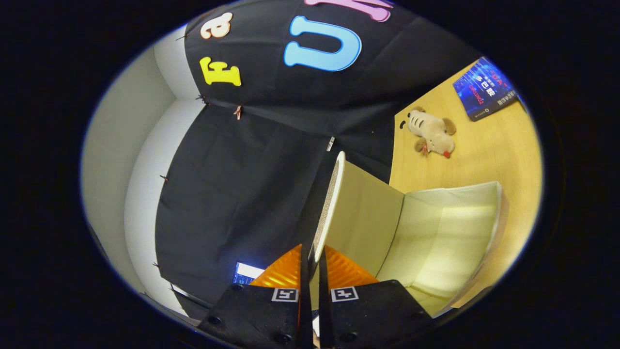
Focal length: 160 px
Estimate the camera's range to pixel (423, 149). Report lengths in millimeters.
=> 382 mm.
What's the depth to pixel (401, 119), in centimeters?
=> Around 64.6 cm.
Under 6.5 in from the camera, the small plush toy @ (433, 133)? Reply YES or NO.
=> NO.
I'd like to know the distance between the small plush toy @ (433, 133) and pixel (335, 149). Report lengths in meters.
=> I get 0.743 m.
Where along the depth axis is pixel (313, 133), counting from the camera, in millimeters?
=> Close to 1072 mm.
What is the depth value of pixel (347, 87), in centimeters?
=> It's about 66.5 cm away.
